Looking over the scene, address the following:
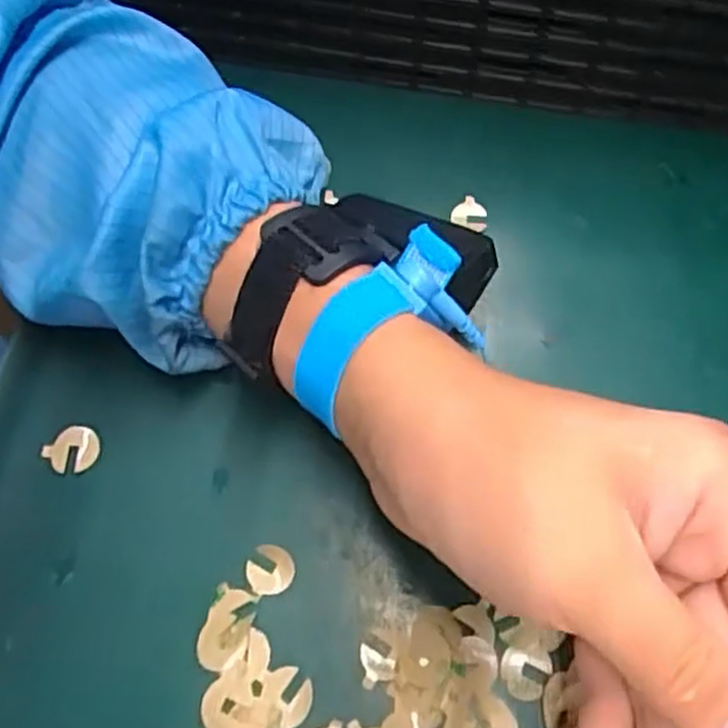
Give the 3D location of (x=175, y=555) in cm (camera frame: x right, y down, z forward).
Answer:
(-6.6, 6.5, 30.5)

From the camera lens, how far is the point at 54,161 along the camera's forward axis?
29.2 cm

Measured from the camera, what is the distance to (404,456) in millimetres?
219

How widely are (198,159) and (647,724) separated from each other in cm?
22.1

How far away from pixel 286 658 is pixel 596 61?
0.286 metres

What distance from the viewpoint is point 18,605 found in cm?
30.3

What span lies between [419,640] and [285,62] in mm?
276

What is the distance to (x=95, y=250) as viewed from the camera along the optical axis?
0.258 metres

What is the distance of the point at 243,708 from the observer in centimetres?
28.6

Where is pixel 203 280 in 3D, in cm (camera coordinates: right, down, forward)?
(-5.5, -3.3, 27.5)

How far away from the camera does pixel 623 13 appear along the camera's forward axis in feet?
1.002

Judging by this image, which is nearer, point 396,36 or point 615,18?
point 615,18

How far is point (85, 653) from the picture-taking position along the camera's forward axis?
0.975ft

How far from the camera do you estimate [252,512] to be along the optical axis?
1.010 feet

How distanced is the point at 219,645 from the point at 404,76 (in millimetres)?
266

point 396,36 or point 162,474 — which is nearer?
point 162,474

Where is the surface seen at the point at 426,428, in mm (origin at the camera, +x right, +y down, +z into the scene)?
(19, 15, 216)

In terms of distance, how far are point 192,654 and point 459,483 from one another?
136 millimetres

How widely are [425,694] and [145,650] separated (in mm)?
98

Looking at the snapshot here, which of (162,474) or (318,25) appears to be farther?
(318,25)

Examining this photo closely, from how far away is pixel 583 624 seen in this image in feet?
0.652
